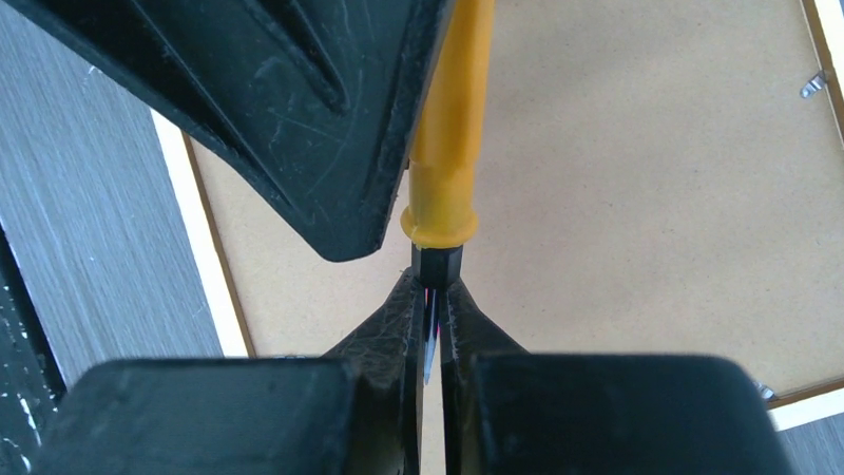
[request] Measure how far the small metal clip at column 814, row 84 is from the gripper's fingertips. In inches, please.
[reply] 12.2 inches
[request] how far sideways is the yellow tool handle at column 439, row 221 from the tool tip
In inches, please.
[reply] right 0.1 inches
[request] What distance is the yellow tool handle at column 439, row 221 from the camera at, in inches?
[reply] 4.3 inches
